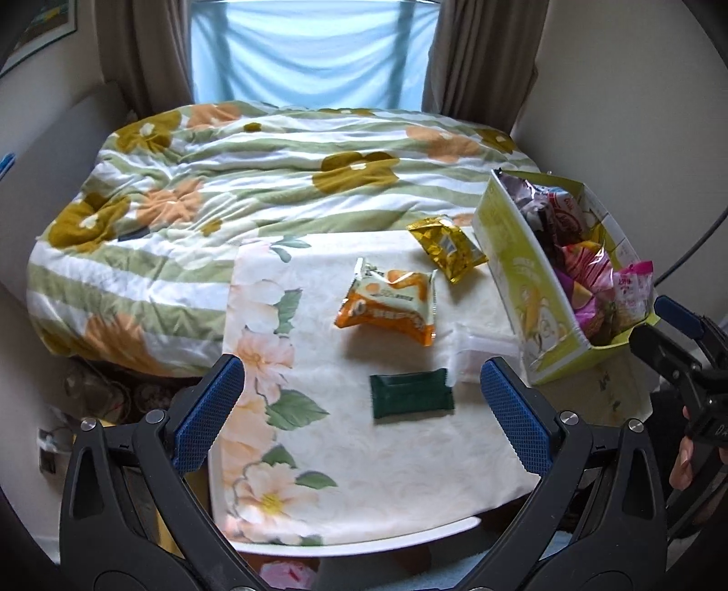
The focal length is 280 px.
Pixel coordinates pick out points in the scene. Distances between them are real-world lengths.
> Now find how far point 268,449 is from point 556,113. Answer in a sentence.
distance from point 556,113 to point 268,449 is roughly 1.563 m
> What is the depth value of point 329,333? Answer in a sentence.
Point 329,333 is at a depth of 0.356 m.
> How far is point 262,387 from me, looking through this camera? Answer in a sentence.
Measured from the camera, point 262,387 is 0.304 m away.
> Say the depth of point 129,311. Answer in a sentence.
Seen from the camera, point 129,311 lies at a depth of 0.525 m.
